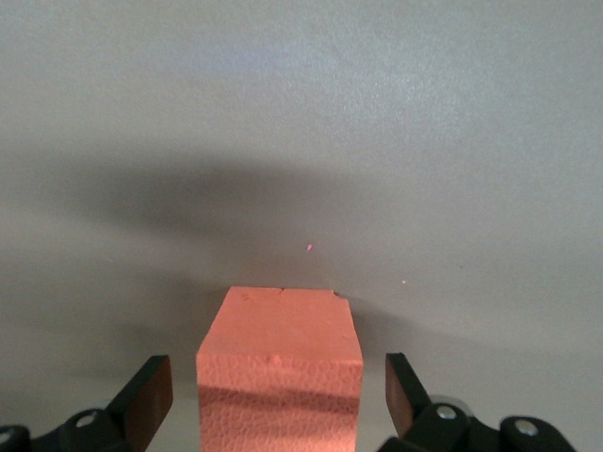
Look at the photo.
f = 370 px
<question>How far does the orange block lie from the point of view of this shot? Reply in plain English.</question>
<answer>Roughly 12.5 cm from the viewpoint.</answer>
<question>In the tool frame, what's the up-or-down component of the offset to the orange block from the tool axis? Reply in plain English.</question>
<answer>Around 1.9 cm up, I think.</answer>
